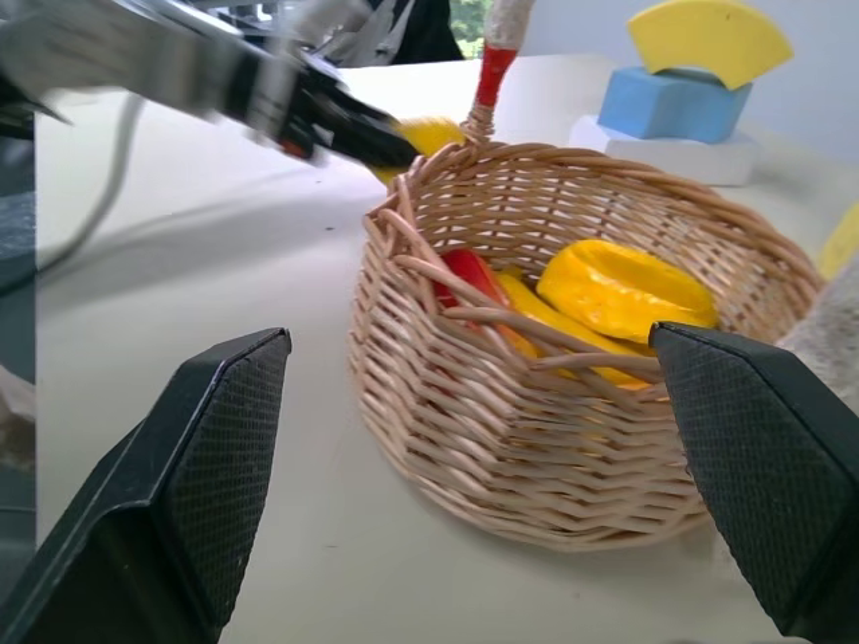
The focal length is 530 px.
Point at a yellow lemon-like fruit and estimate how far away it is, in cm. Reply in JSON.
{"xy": [612, 287], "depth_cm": 26.7}
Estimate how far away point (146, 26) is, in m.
0.26
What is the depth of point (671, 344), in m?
0.10
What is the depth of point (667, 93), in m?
0.47
